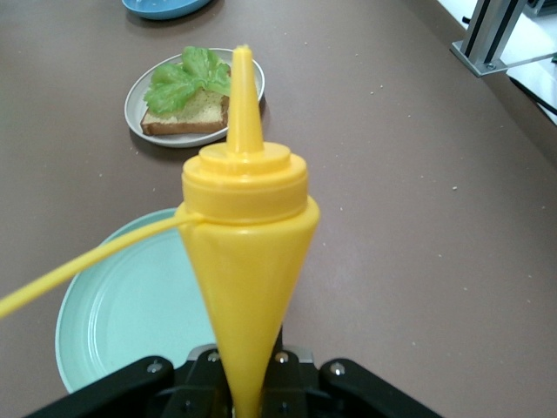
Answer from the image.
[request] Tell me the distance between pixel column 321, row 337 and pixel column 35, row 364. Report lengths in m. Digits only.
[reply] 0.268
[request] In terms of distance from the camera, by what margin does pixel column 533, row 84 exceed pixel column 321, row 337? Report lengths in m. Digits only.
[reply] 0.143
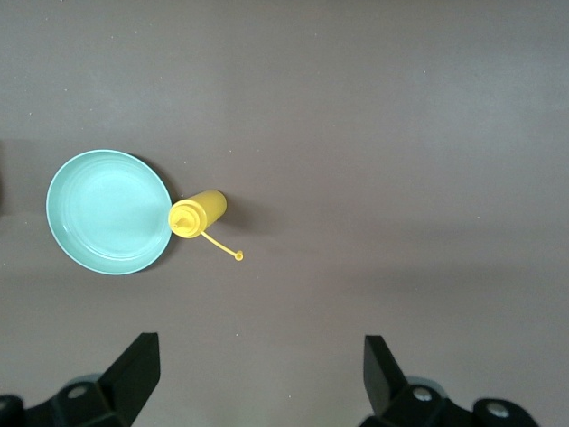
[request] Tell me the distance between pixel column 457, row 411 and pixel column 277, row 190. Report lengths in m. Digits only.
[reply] 0.467
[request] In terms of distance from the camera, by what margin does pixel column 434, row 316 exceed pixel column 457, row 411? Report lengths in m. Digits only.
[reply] 0.488
